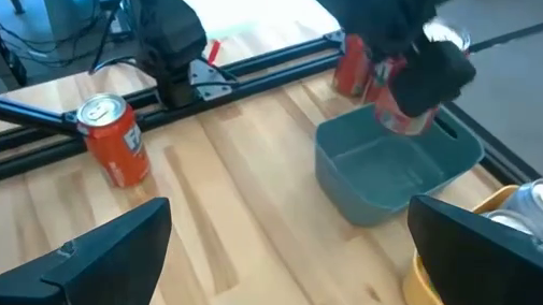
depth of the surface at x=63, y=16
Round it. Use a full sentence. The camera sees the surface at x=63, y=16 at a depth of 186 centimeters.
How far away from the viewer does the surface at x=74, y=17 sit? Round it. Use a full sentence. From where the picture was taken, the surface at x=74, y=17 is about 185 centimeters away.
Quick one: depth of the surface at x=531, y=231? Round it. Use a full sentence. The surface at x=531, y=231 appears at a camera distance of 33 centimeters.
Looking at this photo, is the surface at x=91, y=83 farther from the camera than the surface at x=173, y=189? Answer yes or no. Yes
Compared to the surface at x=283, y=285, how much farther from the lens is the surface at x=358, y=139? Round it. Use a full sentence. The depth offset of the surface at x=358, y=139 relative to the surface at x=283, y=285 is 13 centimeters.
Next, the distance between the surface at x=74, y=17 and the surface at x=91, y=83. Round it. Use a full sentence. A straight line from the surface at x=74, y=17 to the surface at x=91, y=83 would be 157 centimeters long.
